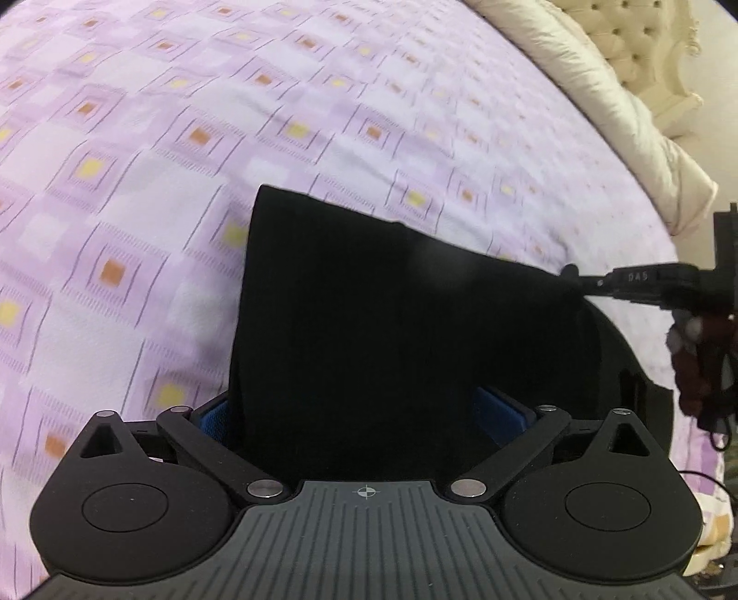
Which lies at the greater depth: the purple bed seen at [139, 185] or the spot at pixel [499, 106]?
The spot at pixel [499, 106]
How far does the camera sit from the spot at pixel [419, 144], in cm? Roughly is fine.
22 centimetres
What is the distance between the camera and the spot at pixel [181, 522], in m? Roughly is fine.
0.05 metres
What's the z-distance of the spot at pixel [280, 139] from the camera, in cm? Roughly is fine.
16 centimetres
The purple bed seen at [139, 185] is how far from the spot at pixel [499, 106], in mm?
389 millimetres
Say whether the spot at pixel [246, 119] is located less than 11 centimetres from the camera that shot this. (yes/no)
No
